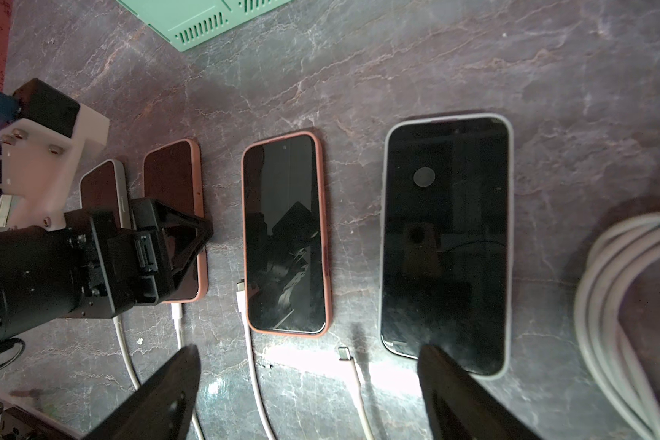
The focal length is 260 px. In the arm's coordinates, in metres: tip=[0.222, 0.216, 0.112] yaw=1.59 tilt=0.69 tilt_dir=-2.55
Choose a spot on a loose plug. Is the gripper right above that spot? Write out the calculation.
Loose plug: pixel (344, 354)
Spot straight below the gripper: (364, 304)
Gap right in the image ≈ -0.009 m
Gap up in the image ≈ -0.028 m
Image right, in the arm's axes = (cos(yaw), sin(yaw)) = (cos(1.59), sin(1.59)) = (-0.019, 1.000)
Image up, in the arm's axes = (-sin(yaw), cos(yaw)) = (-1.000, -0.019)
Move = gap right × image right + gap up × image up = -0.009 × (-0.019, 1.000) + (-0.028) × (-1.000, -0.019) = (0.028, -0.008) m
Target = tip + move = (0.222, 0.216) + (0.028, -0.008) = (0.250, 0.208) m
Distance to move = √(0.028² + (-0.008)²) = 0.029 m
Lined up (within 0.02 m)? 0.029 ≥ 0.02, so no
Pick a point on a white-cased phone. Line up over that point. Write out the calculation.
White-cased phone: pixel (446, 237)
Spot straight below the gripper: (364, 304)
Gap right in the image ≈ 0.055 m
Gap up in the image ≈ 0.046 m
Image right, in the arm's axes = (cos(yaw), sin(yaw)) = (cos(1.59), sin(1.59)) = (-0.019, 1.000)
Image up, in the arm's axes = (-sin(yaw), cos(yaw)) = (-1.000, -0.019)
Move = gap right × image right + gap up × image up = 0.055 × (-0.019, 1.000) + 0.046 × (-1.000, -0.019) = (-0.047, 0.054) m
Target = tip + move = (0.222, 0.216) + (-0.047, 0.054) = (0.175, 0.270) m
Distance to move = √((-0.047)² + 0.054²) = 0.072 m
Lined up to begin with (within 0.02 m)? 0.072 ≥ 0.02, so no
